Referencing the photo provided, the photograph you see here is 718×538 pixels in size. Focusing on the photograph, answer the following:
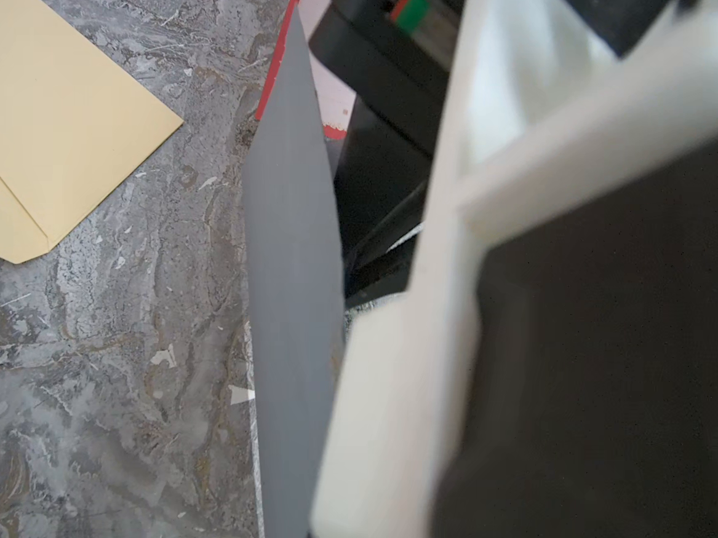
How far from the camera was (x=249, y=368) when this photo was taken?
0.238 meters

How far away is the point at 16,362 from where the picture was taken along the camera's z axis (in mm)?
227

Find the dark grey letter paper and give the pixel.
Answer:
(296, 286)

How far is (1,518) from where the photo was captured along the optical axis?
0.693ft

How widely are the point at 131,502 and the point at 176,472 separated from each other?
2.4 cm

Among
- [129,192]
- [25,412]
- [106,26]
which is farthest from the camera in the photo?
[106,26]

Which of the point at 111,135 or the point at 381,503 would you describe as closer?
the point at 381,503

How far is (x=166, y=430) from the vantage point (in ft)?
0.745

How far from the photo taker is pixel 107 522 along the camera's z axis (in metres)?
0.215

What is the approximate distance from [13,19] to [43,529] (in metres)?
0.296

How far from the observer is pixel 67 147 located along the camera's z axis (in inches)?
10.06

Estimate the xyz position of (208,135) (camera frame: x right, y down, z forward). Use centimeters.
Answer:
(-9.9, -8.2, 26.8)

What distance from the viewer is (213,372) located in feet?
0.773

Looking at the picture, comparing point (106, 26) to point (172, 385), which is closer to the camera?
point (172, 385)

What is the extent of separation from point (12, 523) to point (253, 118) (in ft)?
0.800

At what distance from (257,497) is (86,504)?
0.085m

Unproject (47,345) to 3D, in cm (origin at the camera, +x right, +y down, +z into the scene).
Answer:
(-17.2, 3.9, 23.1)

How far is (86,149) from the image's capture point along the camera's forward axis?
257 mm
